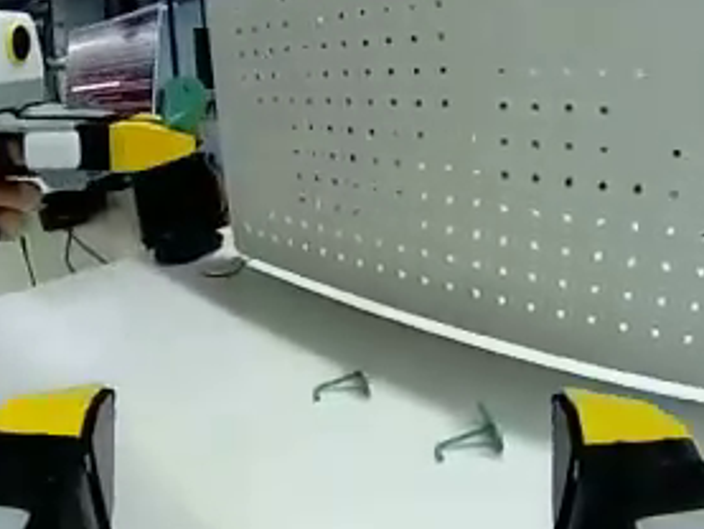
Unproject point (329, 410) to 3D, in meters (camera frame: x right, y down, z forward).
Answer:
(-0.016, 0.110, 0.393)

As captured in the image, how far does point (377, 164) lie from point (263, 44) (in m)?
0.185

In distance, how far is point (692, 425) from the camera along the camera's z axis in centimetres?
31.1

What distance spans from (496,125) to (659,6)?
0.149 metres

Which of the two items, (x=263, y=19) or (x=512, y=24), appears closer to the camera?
(x=512, y=24)

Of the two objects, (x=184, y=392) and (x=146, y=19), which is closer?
(x=184, y=392)

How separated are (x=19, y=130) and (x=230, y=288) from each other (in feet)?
1.218

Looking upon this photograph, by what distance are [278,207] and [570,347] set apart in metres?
0.341

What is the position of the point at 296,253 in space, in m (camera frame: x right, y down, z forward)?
(-0.061, -0.012, 0.590)

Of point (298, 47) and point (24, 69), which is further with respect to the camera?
point (298, 47)

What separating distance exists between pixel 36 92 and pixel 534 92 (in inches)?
13.34

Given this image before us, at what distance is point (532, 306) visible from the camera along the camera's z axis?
0.411 metres

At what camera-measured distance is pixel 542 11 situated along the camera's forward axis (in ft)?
1.039

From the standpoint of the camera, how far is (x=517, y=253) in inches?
15.79

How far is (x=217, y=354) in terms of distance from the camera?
0.474m

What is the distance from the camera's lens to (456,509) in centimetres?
29.2

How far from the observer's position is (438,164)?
42.3cm

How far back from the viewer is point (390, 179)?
0.463 meters

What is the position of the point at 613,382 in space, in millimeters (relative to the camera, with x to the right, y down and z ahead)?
(200, 100, 377)

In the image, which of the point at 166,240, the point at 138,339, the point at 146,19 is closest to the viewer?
the point at 138,339

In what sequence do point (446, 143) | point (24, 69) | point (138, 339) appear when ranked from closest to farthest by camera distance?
1. point (24, 69)
2. point (446, 143)
3. point (138, 339)

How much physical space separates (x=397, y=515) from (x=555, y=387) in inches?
6.50

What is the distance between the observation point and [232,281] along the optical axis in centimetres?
62.8
